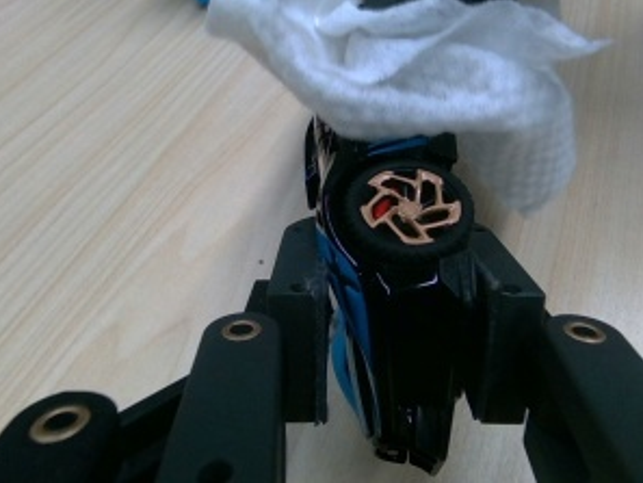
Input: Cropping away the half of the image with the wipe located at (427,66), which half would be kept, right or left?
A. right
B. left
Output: B. left
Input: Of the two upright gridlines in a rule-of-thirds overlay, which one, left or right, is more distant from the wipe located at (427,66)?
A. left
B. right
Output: A. left
